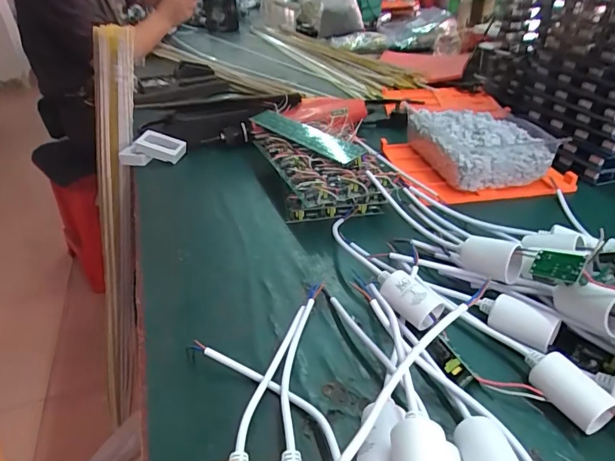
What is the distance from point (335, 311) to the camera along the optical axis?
0.352m

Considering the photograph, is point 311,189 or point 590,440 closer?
point 590,440

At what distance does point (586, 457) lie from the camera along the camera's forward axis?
9.76 inches

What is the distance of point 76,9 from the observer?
1.148 meters

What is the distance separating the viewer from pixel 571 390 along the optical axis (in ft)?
0.849

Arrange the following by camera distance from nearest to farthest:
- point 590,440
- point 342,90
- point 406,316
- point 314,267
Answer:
point 590,440, point 406,316, point 314,267, point 342,90

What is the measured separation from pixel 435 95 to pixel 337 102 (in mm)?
223

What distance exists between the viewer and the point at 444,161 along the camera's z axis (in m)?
0.511

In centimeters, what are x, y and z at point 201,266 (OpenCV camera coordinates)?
(-10.2, 3.5, 41.2)

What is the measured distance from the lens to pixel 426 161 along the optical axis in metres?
0.565

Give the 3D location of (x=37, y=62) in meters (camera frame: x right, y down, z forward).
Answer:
(-0.875, -0.544, 1.388)

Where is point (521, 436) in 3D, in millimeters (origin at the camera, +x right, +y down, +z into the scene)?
(128, 124, 257)

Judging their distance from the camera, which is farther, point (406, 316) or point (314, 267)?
point (314, 267)

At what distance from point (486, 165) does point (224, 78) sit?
0.735 m

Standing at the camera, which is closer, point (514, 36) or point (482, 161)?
point (482, 161)

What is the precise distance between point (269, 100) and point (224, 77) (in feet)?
1.403

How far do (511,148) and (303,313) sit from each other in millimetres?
316

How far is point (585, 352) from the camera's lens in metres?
0.293

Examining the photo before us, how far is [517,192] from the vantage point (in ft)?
1.621

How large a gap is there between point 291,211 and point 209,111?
30.1cm

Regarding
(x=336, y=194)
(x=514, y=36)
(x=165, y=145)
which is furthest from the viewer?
(x=514, y=36)

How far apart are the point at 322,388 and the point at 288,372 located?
2.6 centimetres

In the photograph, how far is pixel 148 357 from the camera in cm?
33.6
